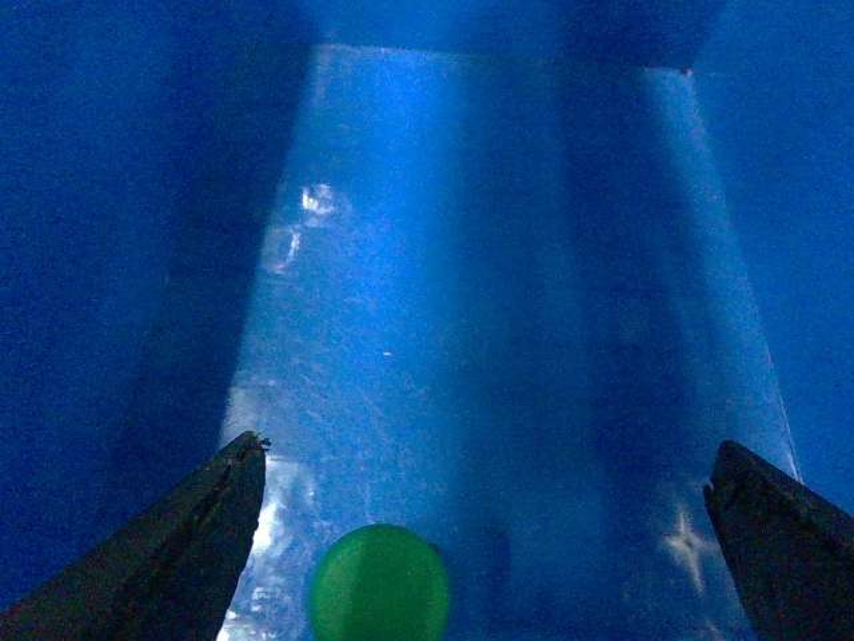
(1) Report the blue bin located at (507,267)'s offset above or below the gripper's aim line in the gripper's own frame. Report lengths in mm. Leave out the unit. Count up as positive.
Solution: -49
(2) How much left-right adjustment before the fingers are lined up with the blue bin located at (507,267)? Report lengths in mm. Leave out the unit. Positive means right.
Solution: +27
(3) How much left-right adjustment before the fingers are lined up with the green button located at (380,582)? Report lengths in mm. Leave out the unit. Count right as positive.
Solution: -24
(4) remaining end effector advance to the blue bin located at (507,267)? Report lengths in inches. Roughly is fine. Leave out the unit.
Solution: 8
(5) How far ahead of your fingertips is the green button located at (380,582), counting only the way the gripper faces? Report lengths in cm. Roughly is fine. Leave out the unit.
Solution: 1
